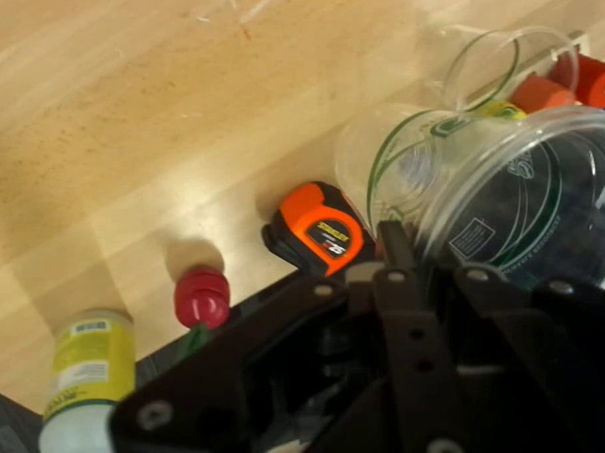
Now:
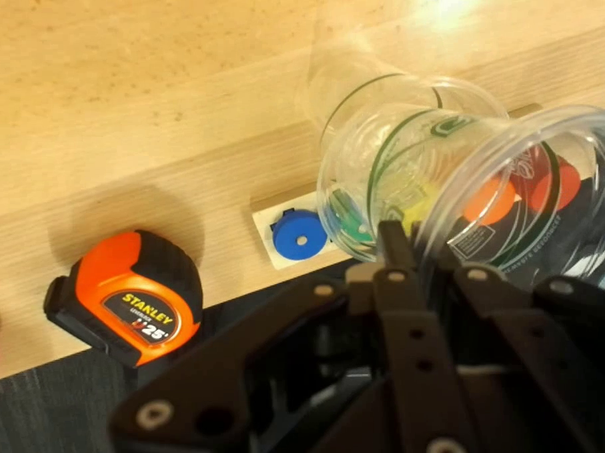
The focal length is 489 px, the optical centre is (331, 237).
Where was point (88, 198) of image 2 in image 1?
[276, 166]
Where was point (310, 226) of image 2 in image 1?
hidden
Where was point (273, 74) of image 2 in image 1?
[390, 52]
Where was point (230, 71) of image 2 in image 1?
[362, 56]
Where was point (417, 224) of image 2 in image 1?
moved
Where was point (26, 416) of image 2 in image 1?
hidden
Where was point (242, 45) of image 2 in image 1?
[369, 37]
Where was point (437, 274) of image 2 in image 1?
on the gripper
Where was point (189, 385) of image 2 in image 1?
on the gripper
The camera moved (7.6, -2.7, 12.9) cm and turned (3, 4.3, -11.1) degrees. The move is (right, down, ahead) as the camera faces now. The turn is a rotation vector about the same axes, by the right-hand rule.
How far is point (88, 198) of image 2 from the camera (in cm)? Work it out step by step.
In image 1: (276, 166)
Lens distortion: small
Without the rotation = (276, 166) rotated by (-3, -4.3, 11.1) degrees = (252, 178)
Disparity in x = 252 − 88 = 164 px
Pixels from centre = 252 − 331 = -79 px
Depth = (focal length × move right − pixels from centre × move ahead) / disparity = (489 × 7.6 − (-79) × 12.9) / 164 = (3716.4 − (-1019.1)) / 164 = 4735.5 / 164 = 28.9 cm
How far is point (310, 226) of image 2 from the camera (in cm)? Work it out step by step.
In image 1: hidden, so can't triangulate
Depth by eye ≈ 32.3 cm
